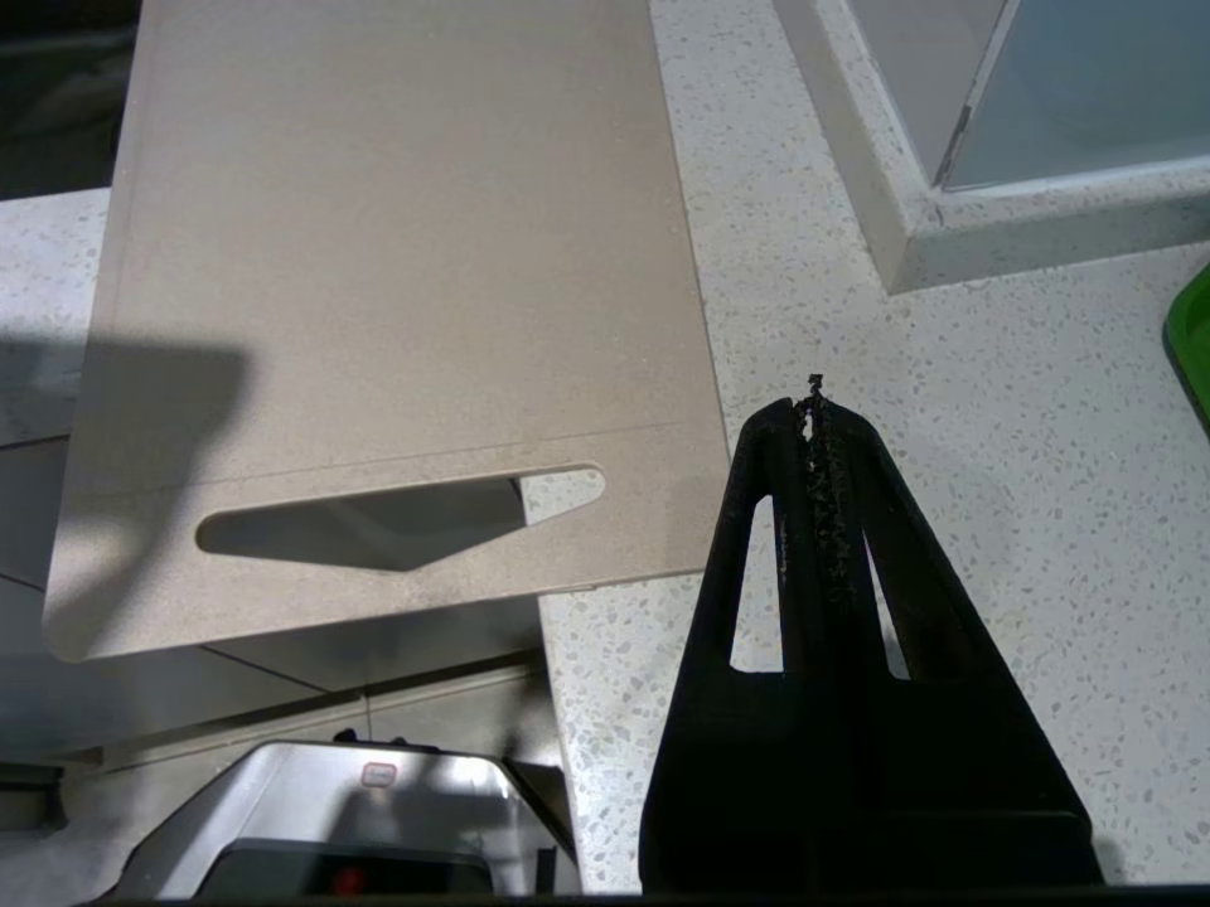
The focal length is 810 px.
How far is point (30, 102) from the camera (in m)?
0.632
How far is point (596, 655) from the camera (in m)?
0.281
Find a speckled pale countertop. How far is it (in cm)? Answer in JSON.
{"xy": [1055, 530], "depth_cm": 30.3}
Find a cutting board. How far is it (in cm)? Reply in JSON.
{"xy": [400, 253], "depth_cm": 33.8}
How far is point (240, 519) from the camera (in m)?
0.302
